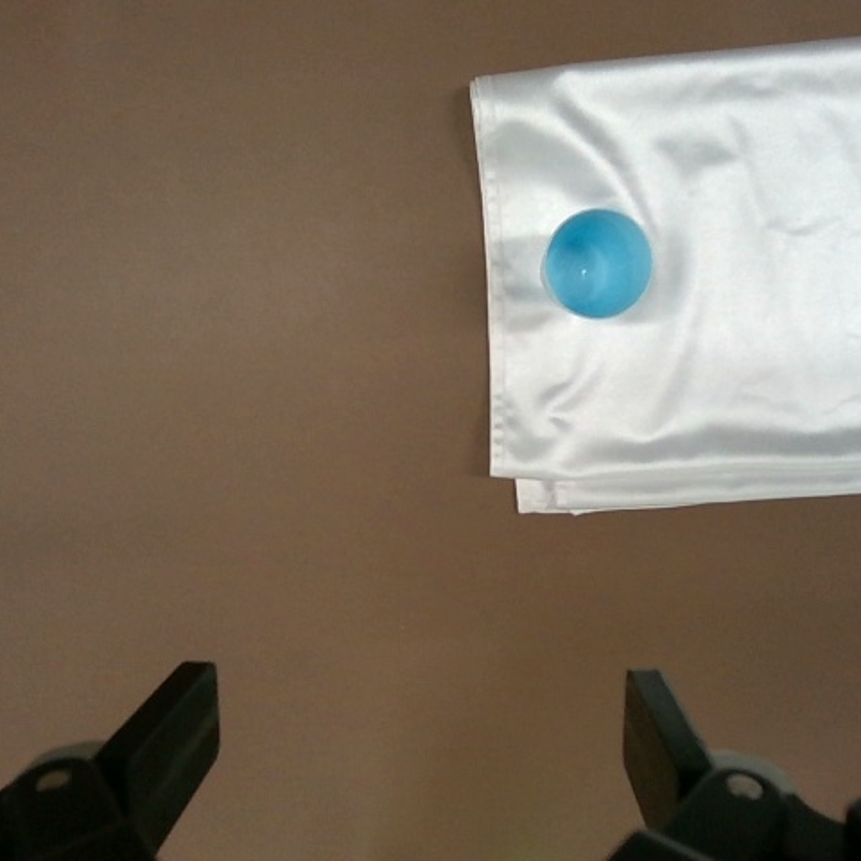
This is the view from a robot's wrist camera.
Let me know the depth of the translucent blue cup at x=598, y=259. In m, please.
0.465

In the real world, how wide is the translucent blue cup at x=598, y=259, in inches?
2.9

